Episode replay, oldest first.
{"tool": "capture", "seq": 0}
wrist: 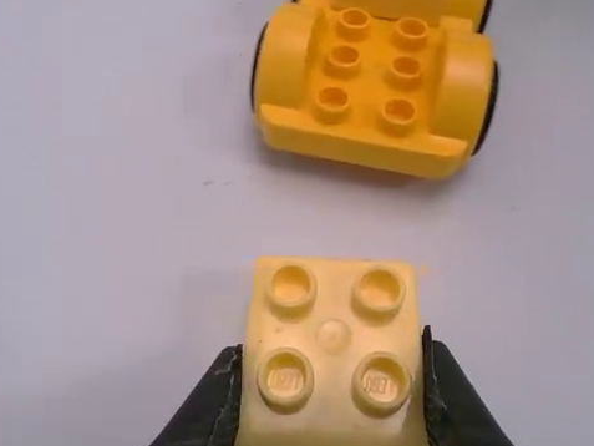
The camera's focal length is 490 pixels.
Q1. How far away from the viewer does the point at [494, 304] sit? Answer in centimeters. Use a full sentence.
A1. The z-distance from the camera to the point at [494, 304] is 11.5 centimeters.

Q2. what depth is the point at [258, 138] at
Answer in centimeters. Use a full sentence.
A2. The depth of the point at [258, 138] is 14.0 centimeters.

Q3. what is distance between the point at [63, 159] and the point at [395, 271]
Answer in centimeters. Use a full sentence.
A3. From the point at [63, 159] to the point at [395, 271] it is 9.7 centimeters.

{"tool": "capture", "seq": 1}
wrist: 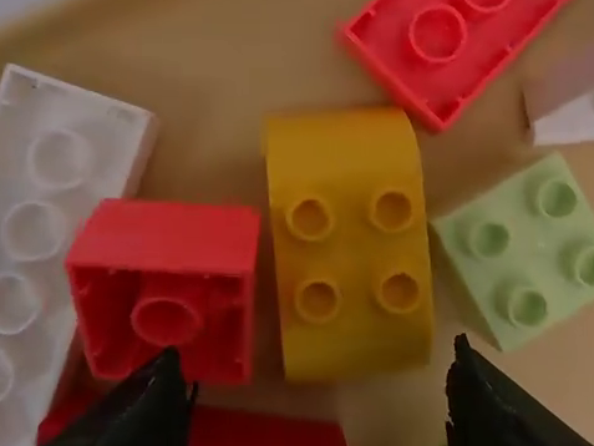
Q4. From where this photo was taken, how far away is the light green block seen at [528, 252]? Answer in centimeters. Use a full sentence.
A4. The light green block seen at [528, 252] is at a depth of 10.0 centimeters.

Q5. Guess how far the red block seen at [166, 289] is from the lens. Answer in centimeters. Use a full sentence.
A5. The camera is separated from the red block seen at [166, 289] by 8.8 centimeters.

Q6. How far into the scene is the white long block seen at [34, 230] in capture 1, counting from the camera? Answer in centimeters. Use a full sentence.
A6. The white long block seen at [34, 230] in capture 1 appears at a camera distance of 10.6 centimeters.

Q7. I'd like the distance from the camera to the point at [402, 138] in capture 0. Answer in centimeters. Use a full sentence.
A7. The depth of the point at [402, 138] in capture 0 is 11.4 centimeters.

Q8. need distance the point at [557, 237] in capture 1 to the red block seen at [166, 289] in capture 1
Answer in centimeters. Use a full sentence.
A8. In the real scene, the point at [557, 237] in capture 1 and the red block seen at [166, 289] in capture 1 are separated by 7.9 centimeters, point to point.

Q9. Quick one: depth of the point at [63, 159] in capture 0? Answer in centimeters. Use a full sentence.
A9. The distance from the camera to the point at [63, 159] in capture 0 is 13.5 centimeters.

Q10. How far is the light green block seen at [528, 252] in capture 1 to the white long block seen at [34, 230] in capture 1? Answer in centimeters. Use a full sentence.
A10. Going straight from the light green block seen at [528, 252] in capture 1 to the white long block seen at [34, 230] in capture 1 covers 10.5 centimeters.

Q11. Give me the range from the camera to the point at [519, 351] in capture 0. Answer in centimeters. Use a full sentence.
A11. The point at [519, 351] in capture 0 has a depth from the camera of 10.9 centimeters.

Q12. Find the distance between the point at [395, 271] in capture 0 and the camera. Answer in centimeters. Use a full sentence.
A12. The distance from the camera to the point at [395, 271] in capture 0 is 9.4 centimeters.

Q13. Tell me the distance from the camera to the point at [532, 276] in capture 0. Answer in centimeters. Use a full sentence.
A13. The point at [532, 276] in capture 0 is at a depth of 11.9 centimeters.

